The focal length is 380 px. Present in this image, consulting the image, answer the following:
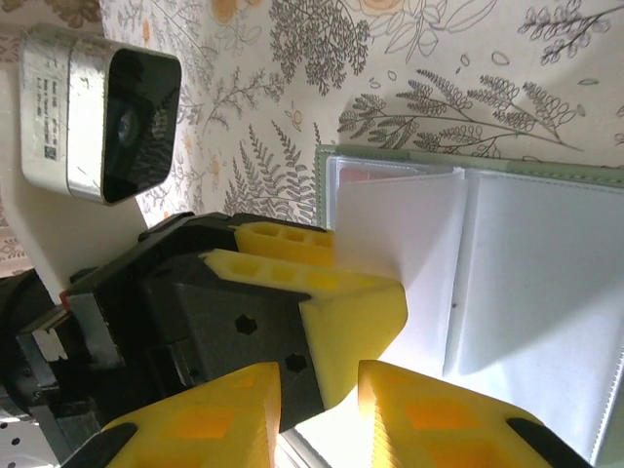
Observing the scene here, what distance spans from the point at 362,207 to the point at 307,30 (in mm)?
125

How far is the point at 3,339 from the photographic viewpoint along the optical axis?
12.3 cm

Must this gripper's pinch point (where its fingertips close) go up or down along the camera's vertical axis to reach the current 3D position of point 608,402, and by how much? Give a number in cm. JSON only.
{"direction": "down", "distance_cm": 1.7}

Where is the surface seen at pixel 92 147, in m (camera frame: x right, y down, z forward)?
(-0.059, -0.023, 0.101)

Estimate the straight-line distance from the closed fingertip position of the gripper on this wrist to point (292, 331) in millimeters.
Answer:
14

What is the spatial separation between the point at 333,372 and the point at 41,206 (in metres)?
0.100

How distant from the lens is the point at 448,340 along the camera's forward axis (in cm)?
16.1

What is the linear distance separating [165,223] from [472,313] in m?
0.128

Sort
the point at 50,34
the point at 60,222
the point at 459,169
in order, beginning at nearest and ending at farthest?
the point at 50,34, the point at 60,222, the point at 459,169

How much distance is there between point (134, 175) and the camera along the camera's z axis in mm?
119

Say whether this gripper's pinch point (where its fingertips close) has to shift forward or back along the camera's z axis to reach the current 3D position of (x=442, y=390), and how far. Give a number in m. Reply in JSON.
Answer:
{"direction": "back", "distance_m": 0.021}

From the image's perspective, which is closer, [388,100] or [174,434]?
[174,434]

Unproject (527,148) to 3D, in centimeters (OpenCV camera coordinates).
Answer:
(7.3, -2.9, 12.9)

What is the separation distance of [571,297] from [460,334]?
4.7 centimetres

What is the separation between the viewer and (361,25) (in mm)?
173

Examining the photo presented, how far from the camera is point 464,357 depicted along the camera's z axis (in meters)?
0.157

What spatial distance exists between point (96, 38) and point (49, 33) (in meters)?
0.010

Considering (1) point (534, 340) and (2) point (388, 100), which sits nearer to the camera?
(1) point (534, 340)

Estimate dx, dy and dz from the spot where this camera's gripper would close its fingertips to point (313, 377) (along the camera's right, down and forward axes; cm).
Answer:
(-0.2, 0.4, 1.1)

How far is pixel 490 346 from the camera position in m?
0.147

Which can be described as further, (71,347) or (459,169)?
(459,169)

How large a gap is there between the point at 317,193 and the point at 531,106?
0.121 meters

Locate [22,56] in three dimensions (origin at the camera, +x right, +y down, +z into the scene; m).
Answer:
(-0.074, -0.045, 0.095)

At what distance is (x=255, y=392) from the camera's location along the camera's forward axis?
7.3 cm

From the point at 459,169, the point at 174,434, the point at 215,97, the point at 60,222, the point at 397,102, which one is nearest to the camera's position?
the point at 174,434

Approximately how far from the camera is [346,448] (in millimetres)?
255

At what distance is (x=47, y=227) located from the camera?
0.375ft
